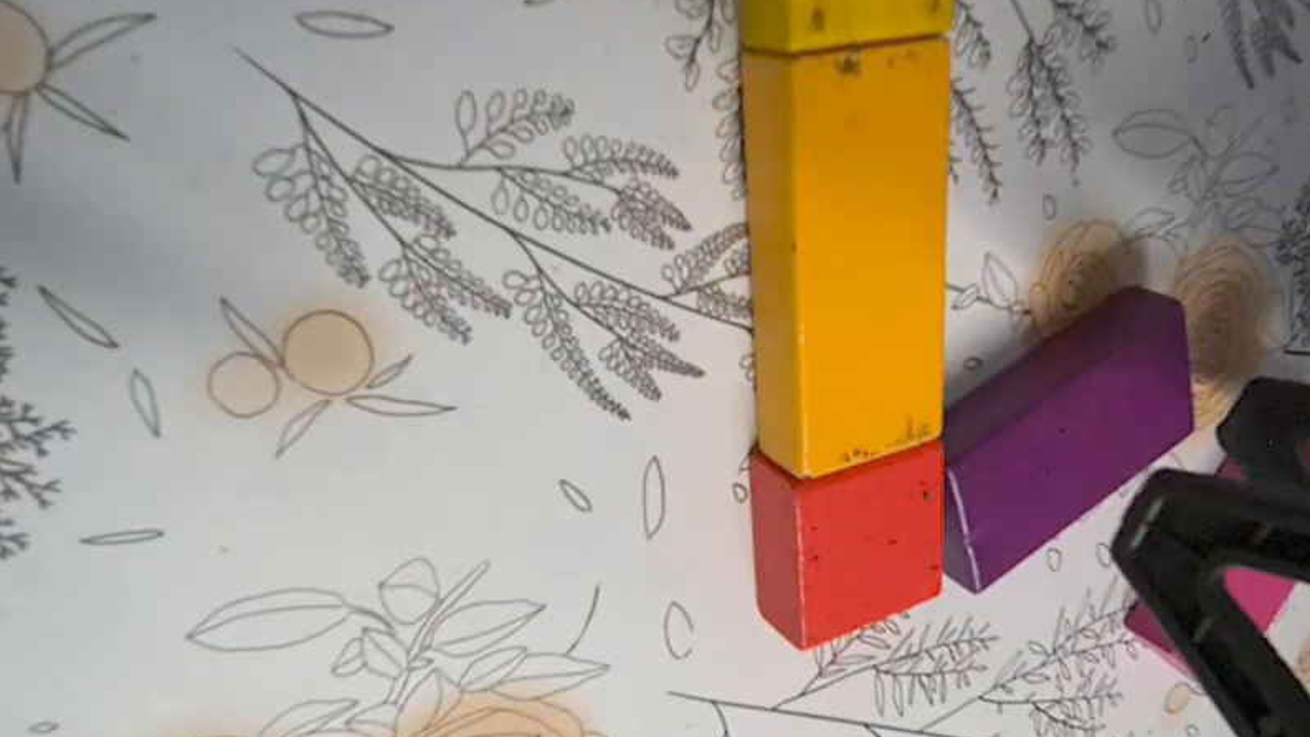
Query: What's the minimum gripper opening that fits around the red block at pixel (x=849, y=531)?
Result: I'd say 3.3 cm.
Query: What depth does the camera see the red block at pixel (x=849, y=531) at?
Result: The red block at pixel (x=849, y=531) sits about 18.4 cm away.
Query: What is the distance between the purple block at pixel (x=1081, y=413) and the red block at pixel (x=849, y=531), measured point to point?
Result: 5.3 cm or so.
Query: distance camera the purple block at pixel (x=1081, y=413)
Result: It's 20.5 cm away.
